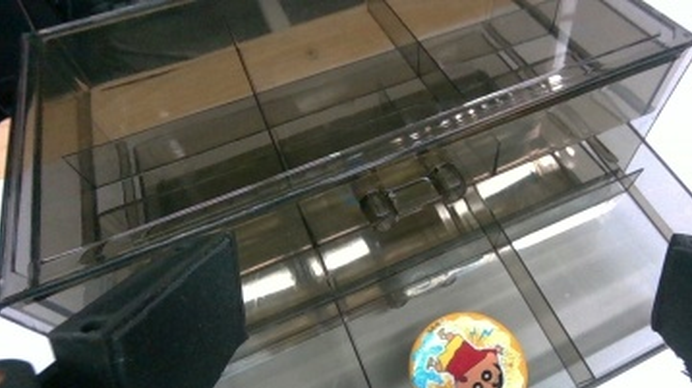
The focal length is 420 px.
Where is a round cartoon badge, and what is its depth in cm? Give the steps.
Pixel: (468, 365)
Endpoints: (410, 371), (526, 371)
Apparent size = 526 - 410 = 116 px
Real size ≈ 4.3 cm
Distance = focal length × real size / apparent size = 420 × 4.3 / 116 = 15.6 cm
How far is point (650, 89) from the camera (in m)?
0.160
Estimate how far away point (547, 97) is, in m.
0.137
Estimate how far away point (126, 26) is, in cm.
18.6
